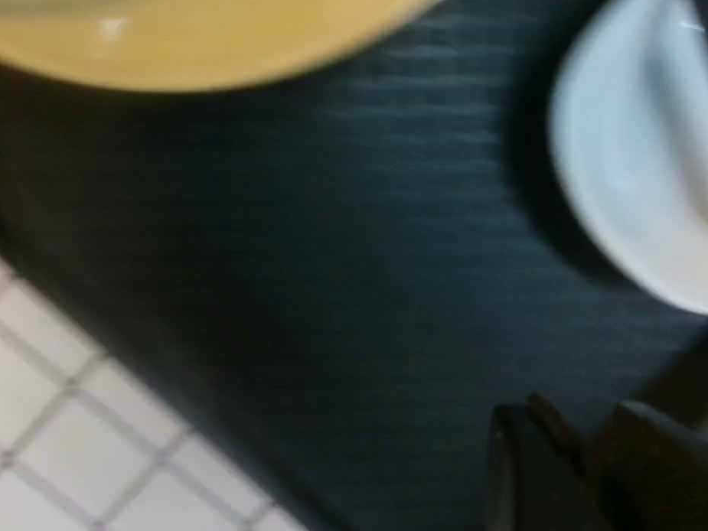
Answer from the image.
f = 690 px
I'd like the distance from the camera to point (7, 288).

280 mm

From the camera's point of view, is point (116, 308) or point (680, 482) farther away?

Point (116, 308)

I'd like the distance from the camera to point (207, 430).

291 mm

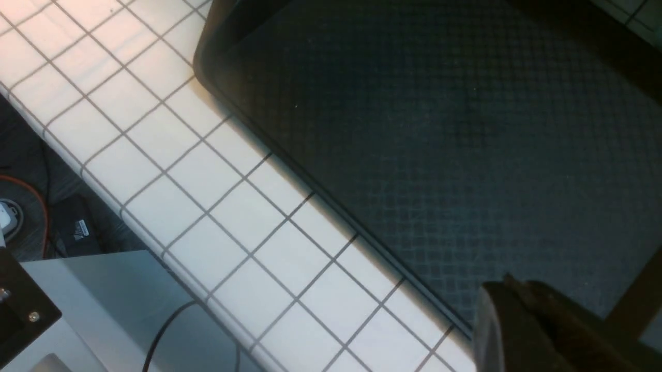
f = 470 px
I'd like the distance from the camera to point (23, 24).

419 mm

From the camera's point of view, is point (493, 300) or point (522, 99) farther away?

Point (522, 99)

I'd like the distance from the camera to point (646, 18).

440 mm

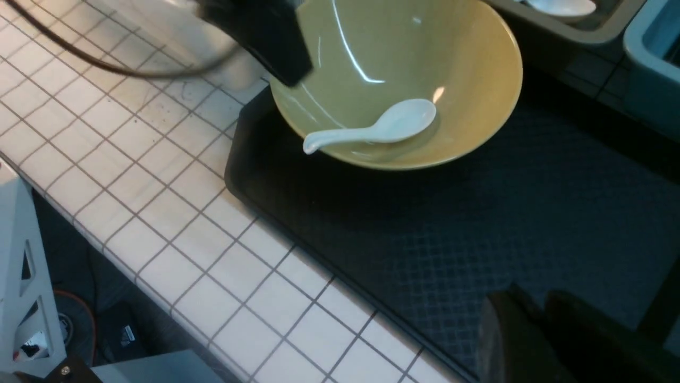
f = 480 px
I'd like the distance from the camera to point (546, 171).

473 mm

From the camera's point of view, is point (37, 259) or point (636, 167) farther away?

Point (37, 259)

I'd like the distance from the camera to point (211, 351).

418 mm

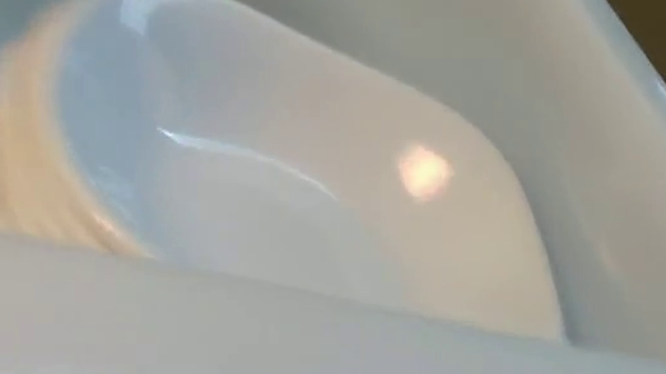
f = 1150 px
I'd like the distance from the camera to point (324, 283).

281 mm

From the camera's point of view, is point (162, 307) or point (559, 238) farther away?

Point (559, 238)

I'd like the distance from the camera to point (470, 71).

344 mm

